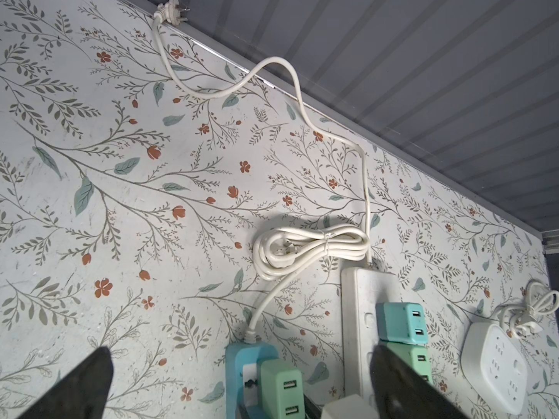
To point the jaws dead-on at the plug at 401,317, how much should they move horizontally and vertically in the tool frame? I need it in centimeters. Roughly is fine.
19 cm to the right; 15 cm down.
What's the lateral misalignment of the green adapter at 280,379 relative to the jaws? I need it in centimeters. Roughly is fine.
4 cm to the right.
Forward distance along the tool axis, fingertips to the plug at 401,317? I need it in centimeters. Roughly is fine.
15 cm.
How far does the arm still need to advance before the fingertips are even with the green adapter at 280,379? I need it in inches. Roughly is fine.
3 in.
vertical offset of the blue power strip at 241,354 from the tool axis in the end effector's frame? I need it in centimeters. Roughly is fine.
14 cm down.
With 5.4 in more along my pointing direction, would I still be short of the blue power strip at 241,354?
No.
